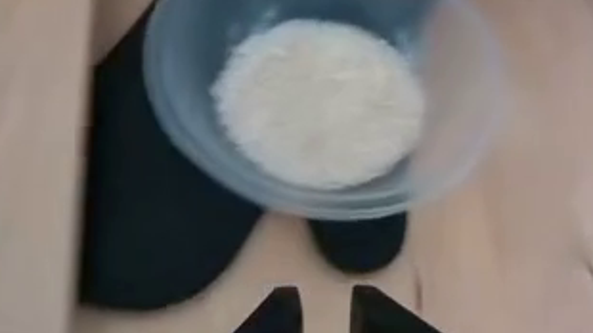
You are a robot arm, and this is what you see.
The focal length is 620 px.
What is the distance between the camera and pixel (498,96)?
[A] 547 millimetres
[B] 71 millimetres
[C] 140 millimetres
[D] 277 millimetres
[D] 277 millimetres
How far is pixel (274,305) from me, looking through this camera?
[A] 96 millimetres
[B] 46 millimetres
[A] 96 millimetres
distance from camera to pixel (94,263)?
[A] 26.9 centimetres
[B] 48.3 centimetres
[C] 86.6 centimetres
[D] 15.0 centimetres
[A] 26.9 centimetres
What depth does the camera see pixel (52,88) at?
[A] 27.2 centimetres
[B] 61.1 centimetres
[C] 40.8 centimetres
[A] 27.2 centimetres
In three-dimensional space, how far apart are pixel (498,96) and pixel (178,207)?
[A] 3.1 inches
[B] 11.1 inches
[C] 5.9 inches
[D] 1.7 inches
[C] 5.9 inches
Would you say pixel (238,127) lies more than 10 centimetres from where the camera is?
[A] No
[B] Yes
[B] Yes
